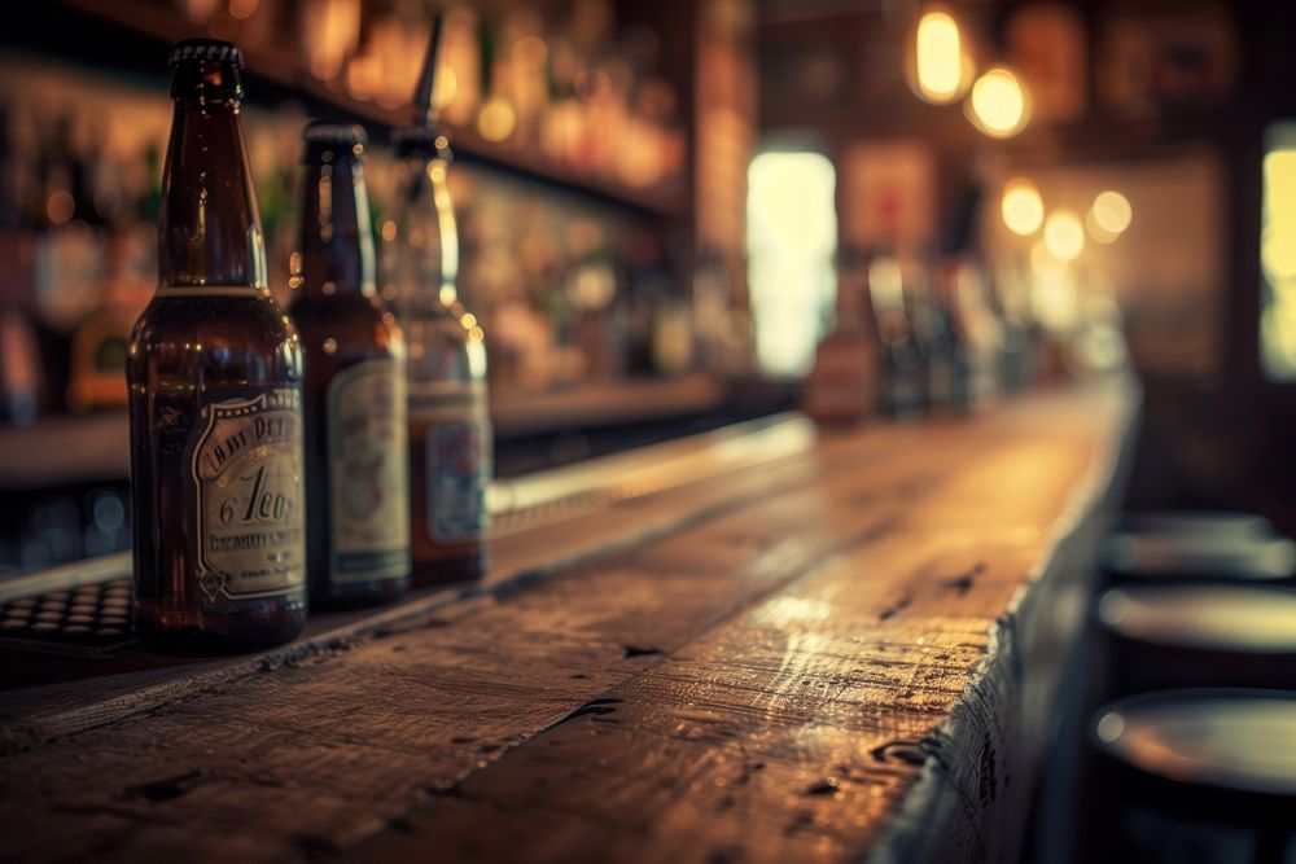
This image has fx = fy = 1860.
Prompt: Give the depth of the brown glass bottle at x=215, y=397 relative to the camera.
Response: 67.6 cm

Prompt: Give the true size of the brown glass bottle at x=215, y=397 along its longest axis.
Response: 22.5 cm

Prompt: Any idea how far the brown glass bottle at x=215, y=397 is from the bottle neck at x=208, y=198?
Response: 7.9 cm

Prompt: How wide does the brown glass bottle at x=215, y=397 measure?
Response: 6.1 cm

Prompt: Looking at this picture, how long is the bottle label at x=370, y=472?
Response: 9.0 cm

